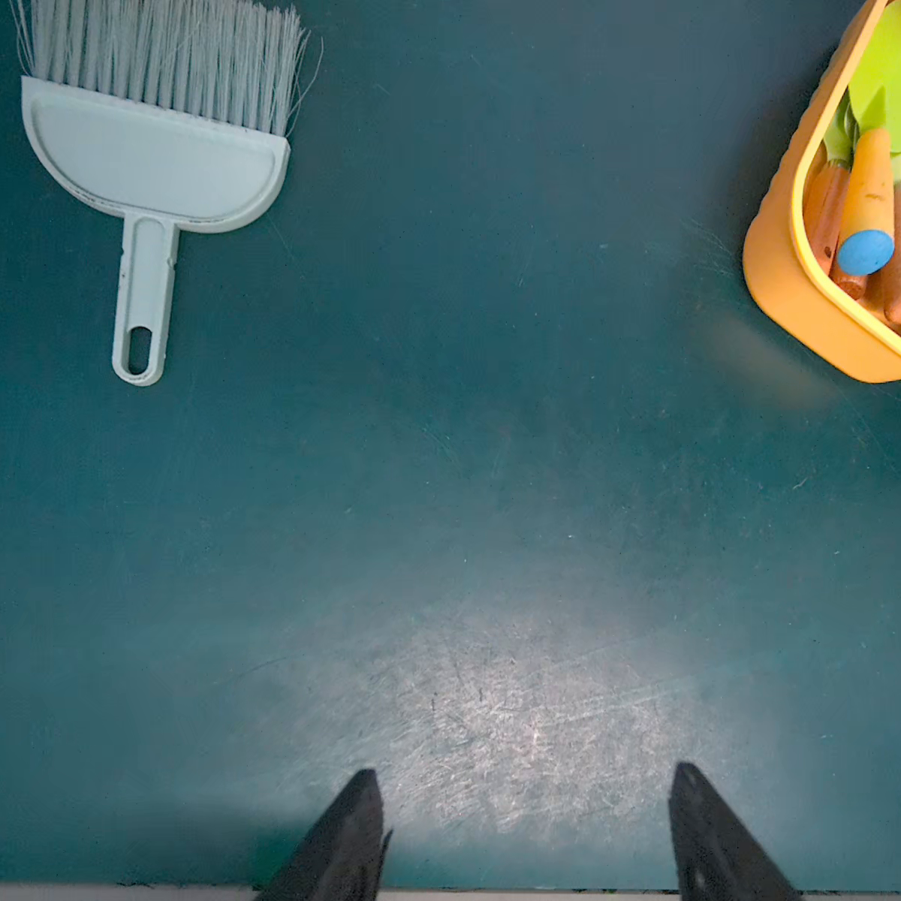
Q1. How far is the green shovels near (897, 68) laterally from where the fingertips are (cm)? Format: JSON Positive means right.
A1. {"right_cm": 23.1}

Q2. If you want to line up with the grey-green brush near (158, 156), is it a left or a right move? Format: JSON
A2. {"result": "left"}

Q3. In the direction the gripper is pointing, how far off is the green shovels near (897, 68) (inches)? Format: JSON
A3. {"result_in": 12.7}

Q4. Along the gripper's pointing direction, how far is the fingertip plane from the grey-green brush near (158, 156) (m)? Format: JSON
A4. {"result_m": 0.234}

